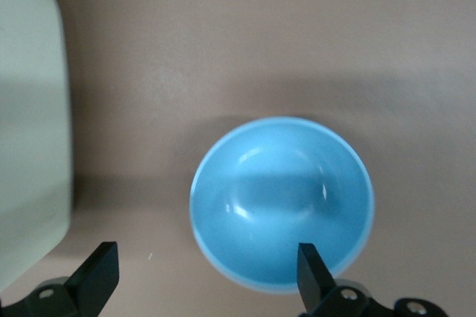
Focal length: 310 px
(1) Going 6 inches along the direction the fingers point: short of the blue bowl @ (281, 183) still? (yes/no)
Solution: No.
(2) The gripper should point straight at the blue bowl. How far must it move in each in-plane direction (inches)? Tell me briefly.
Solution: 2 inches right and 1 inch up, roughly.
